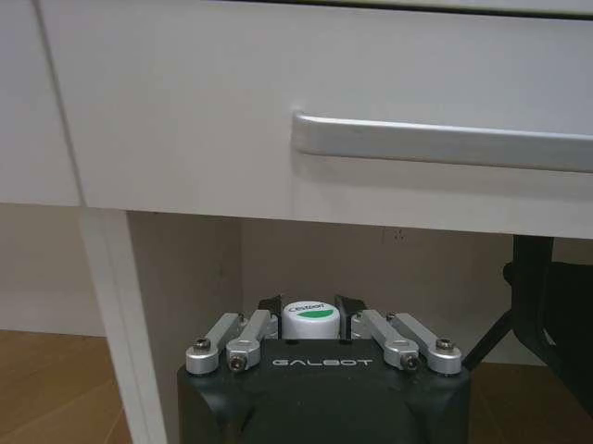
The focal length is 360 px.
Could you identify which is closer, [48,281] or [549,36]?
[549,36]

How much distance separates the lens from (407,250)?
704 millimetres

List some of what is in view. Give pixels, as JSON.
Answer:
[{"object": "green label", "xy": [323, 313]}]

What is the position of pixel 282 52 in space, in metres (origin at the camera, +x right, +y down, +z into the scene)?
(-0.005, -0.088, 0.184)

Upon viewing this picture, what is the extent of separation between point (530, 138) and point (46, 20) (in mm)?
256

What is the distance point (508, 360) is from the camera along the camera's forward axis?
0.817m

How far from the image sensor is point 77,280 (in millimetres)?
814

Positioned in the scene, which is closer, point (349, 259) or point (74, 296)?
point (349, 259)

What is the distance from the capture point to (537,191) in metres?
0.204

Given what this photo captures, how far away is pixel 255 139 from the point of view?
7.86 inches

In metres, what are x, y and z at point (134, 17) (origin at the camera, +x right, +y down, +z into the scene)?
(-0.078, -0.104, 0.179)

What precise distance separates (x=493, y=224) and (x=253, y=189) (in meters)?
0.144

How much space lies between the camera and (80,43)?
0.185 m

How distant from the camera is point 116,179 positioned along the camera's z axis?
0.689ft

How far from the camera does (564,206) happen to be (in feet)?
0.682

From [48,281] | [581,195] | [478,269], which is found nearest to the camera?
[581,195]

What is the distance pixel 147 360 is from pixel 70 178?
0.158 m

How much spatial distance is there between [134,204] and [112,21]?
0.321 ft
